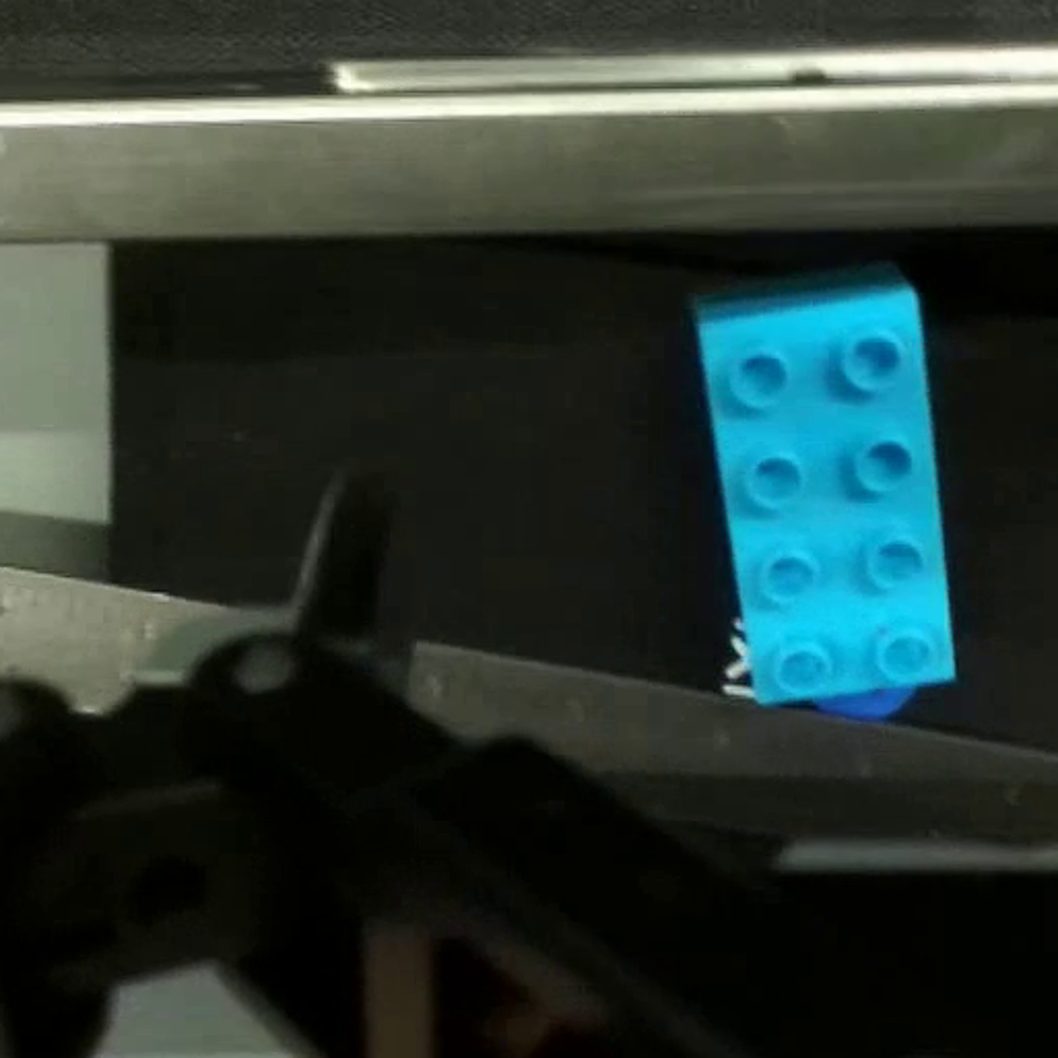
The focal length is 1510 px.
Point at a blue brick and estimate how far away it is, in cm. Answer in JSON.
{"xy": [825, 493], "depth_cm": 25.3}
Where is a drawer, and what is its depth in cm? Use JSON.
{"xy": [52, 180], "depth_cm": 20.2}
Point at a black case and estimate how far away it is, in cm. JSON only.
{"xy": [508, 460], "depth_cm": 27.3}
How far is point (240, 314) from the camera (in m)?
0.265
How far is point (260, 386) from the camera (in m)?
0.271
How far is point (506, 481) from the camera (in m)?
0.274
